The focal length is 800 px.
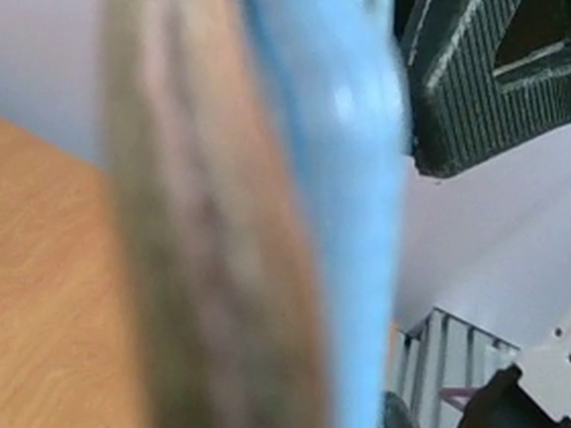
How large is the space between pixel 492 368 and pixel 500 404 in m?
0.306

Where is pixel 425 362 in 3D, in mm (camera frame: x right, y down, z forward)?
(135, 141, 774)

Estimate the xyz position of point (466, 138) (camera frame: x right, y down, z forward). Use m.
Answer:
(0.024, -0.010, 0.103)

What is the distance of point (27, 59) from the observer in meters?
0.850

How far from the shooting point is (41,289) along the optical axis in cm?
63.9

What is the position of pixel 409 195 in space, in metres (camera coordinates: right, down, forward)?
(0.128, -0.020, 0.821)

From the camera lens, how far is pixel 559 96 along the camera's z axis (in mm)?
118

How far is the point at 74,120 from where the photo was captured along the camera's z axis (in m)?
0.864

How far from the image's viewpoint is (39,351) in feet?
1.913

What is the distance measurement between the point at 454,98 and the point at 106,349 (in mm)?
550

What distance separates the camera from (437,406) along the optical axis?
2.365ft

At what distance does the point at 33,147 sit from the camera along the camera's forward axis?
0.818 metres

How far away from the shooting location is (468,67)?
0.331 ft

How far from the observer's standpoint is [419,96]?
0.096 m

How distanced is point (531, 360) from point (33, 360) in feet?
1.115
